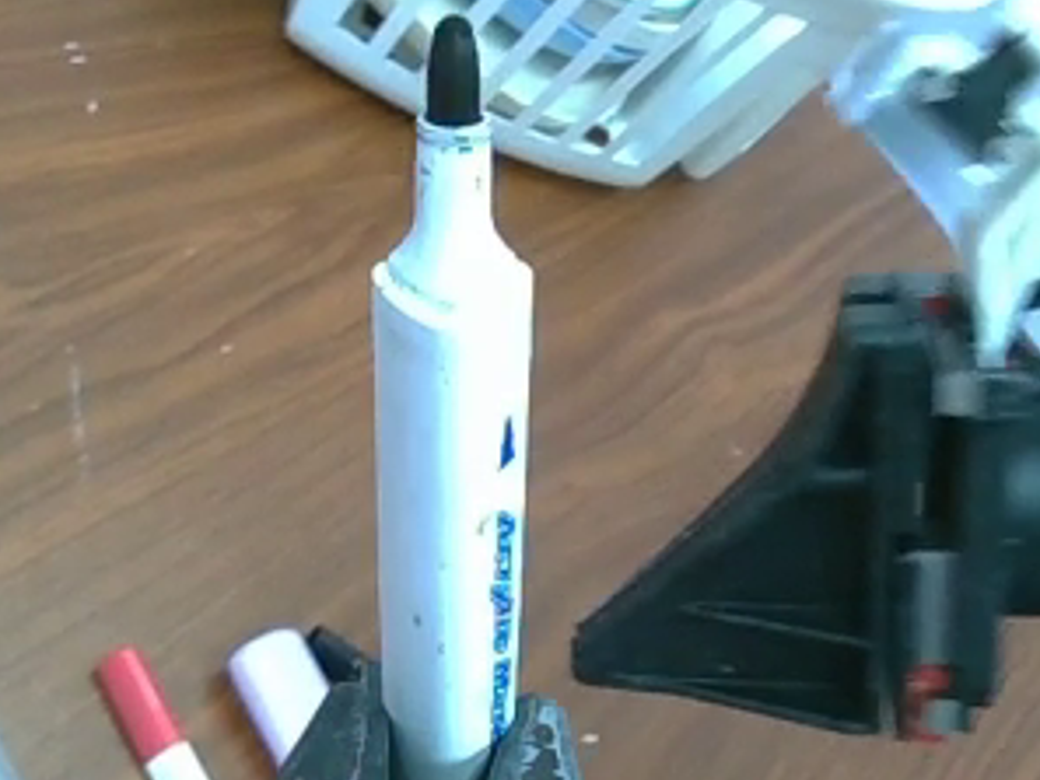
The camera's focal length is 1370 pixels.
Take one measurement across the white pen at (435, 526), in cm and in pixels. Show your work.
Real span: about 1.2 cm
Edges: (379, 526), (520, 526)
Span in pixels = 520 - 379 = 141 px
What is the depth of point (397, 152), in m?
0.54
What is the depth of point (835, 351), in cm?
30.8
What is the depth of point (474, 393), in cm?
10.5
